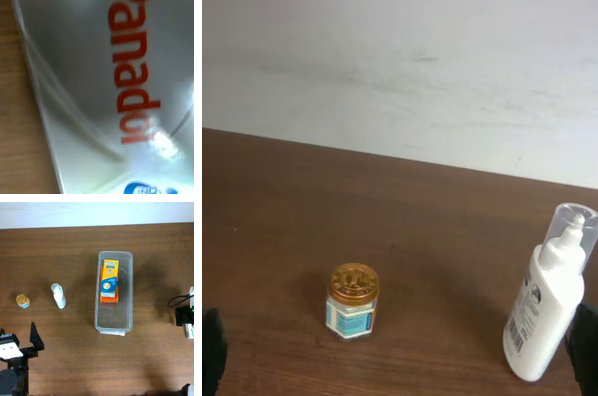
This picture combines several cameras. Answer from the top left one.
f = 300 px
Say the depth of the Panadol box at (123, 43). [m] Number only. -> 0.070
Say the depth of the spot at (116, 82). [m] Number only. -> 0.075
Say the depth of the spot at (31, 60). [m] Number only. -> 0.072
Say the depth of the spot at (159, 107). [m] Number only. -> 0.080
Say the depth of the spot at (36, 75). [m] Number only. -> 0.074
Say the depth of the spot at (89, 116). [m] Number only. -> 0.080
